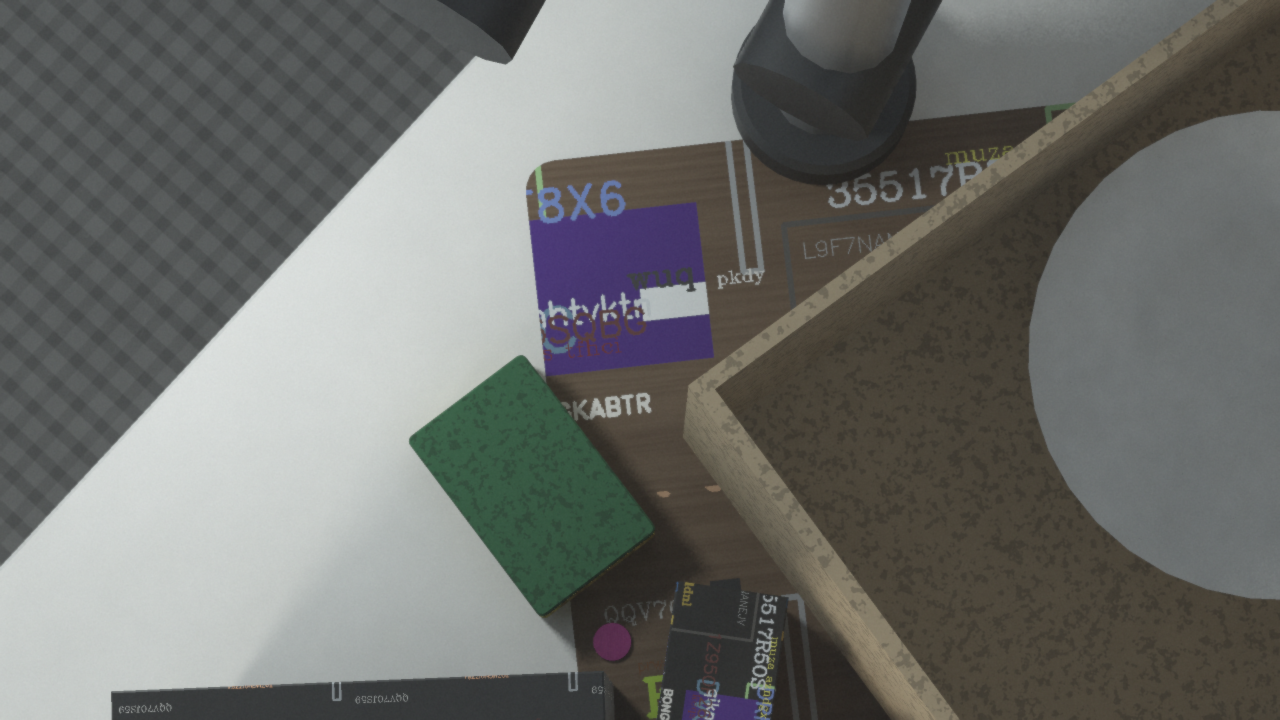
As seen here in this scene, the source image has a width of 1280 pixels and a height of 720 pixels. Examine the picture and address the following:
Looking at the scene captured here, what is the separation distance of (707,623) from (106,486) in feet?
1.061

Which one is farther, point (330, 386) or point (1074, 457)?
point (330, 386)

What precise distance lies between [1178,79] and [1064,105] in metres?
0.095

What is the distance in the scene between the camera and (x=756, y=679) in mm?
1350

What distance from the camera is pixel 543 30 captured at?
1490 mm

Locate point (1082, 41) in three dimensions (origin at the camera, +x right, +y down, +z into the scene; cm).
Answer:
(22.6, -16.3, 148.8)

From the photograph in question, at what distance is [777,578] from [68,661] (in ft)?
1.168

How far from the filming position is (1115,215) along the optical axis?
1384mm

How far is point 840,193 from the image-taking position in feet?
4.848

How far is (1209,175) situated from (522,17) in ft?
1.417

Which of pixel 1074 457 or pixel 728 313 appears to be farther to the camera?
pixel 728 313

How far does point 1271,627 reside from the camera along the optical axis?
4.744 feet

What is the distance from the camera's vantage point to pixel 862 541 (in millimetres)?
1452

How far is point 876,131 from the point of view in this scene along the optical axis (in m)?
1.446

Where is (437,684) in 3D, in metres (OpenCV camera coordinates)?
(-0.079, 0.127, 1.141)

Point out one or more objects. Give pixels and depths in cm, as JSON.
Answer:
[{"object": "coin", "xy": [612, 641], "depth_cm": 144.7}]

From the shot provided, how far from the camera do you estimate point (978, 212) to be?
4.346 ft
